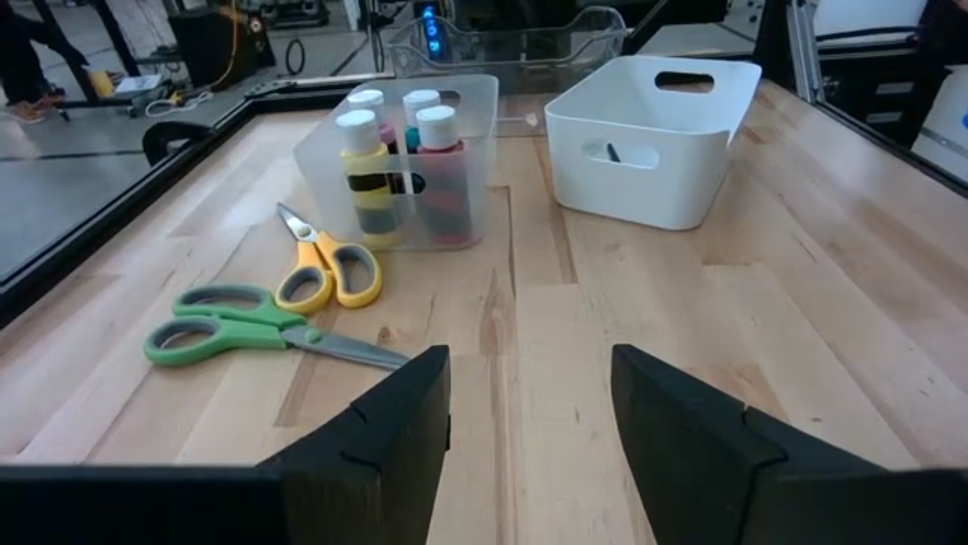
the yellow-handled scissors at (x=327, y=256) lateral position vs fingertips: 13.3 cm left.
the green-handled scissors at (x=260, y=326) forward offset from the gripper tips along the gripper's pointing direction: 18.4 cm.
left/right shift for the green-handled scissors at (x=260, y=326): 15.6 cm left.
fingertip approach offset of the yellow-handled scissors at (x=327, y=256): 25.6 cm.
